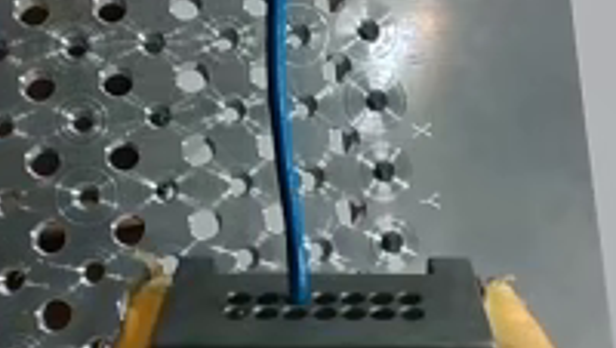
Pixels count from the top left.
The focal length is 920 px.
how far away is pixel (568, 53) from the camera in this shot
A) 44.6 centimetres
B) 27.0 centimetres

B

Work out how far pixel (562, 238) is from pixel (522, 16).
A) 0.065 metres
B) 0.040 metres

A

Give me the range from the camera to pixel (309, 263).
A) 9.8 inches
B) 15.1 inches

A

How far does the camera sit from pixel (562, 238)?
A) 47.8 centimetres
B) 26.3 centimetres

B

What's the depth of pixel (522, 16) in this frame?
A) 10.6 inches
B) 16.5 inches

A

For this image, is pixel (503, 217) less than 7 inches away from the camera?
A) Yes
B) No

B

